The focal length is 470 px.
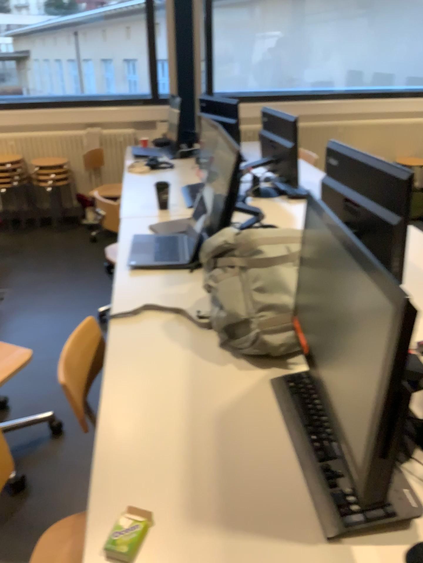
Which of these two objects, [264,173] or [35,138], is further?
[35,138]

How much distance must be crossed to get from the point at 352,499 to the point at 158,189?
210 cm

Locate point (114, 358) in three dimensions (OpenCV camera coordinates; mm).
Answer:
(-269, 233, 1328)

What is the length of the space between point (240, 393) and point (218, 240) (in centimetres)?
47

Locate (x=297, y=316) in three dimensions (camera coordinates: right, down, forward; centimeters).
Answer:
(24, 11, 131)

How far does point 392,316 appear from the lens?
2.21 ft

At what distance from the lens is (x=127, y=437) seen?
1.05 meters

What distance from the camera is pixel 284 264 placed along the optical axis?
4.49 ft

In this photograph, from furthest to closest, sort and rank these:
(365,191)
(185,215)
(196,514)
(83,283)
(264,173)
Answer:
(83,283), (264,173), (185,215), (365,191), (196,514)

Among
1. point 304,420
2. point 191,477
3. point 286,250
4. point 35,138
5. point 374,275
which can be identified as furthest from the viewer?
point 35,138

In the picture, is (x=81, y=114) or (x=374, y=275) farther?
(x=81, y=114)

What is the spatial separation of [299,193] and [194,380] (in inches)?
66.3

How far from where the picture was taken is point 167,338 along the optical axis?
1421 mm

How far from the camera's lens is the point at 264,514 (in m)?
0.87

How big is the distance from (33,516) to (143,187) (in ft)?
6.18

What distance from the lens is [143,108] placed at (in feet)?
15.3

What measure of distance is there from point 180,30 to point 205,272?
362cm

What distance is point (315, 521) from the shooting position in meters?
0.85

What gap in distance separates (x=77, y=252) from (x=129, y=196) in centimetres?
142

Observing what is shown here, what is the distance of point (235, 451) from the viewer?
101 centimetres

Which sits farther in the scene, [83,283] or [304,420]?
[83,283]

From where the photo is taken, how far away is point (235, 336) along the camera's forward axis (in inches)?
52.2

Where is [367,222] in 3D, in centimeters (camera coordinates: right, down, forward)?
(52, -18, 157)
